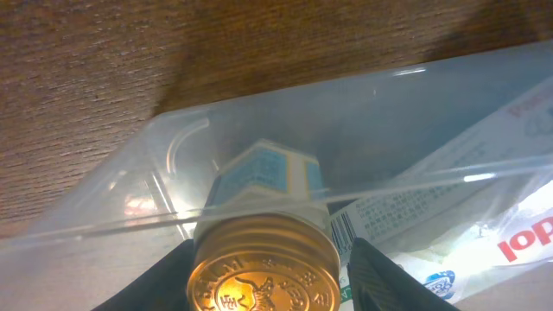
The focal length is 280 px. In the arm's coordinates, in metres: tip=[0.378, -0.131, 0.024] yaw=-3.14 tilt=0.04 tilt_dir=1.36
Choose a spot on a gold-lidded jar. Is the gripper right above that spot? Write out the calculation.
Gold-lidded jar: at (268, 262)
Where the gripper would land: (276, 197)
Gap right in the image ≈ -0.002 m
Gap up in the image ≈ 0.022 m (measured parallel to the ground, though from here the point appears below the landing spot)
Image right, in the arm's axes = (cos(yaw), sin(yaw)) = (cos(-3.14), sin(-3.14)) = (-1.000, -0.002)
Image up, in the arm's axes = (-sin(yaw), cos(yaw)) = (0.002, -1.000)
Move = gap right × image right + gap up × image up = -0.002 × (-1.000, -0.002) + 0.022 × (0.002, -1.000) = (0.002, -0.022) m
Goal = tip + move = (0.378, -0.131) + (0.002, -0.022) = (0.380, -0.153) m
Distance to move = √(0.002² + (-0.022)²) = 0.022 m
Lined up (within 0.02 m)? 0.022 ≥ 0.02, so no
